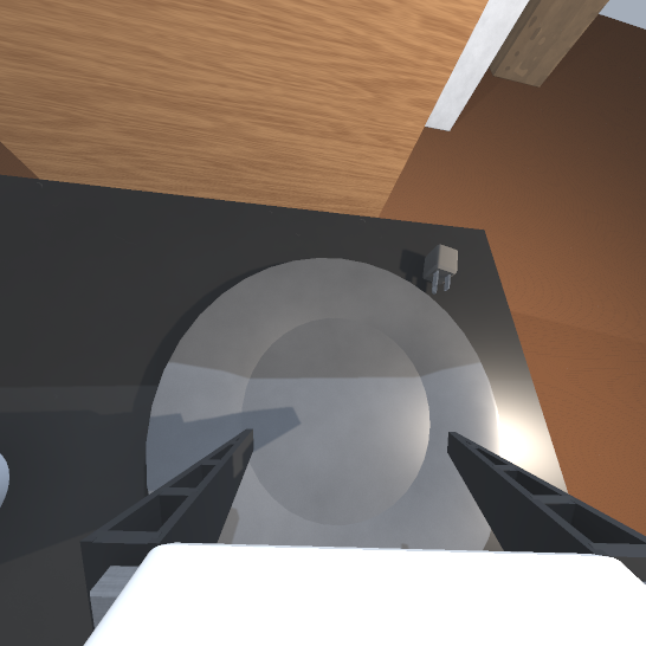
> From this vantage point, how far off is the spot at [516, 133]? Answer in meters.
The camera is 1.593 m from the spot at [516, 133].
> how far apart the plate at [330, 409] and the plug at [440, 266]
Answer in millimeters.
171 mm or so.
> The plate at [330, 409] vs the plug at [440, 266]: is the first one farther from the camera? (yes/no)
no
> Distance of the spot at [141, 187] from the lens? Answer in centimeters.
Maybe 56.8 cm.
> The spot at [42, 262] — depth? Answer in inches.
Around 7.6 in.
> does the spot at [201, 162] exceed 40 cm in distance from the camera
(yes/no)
yes
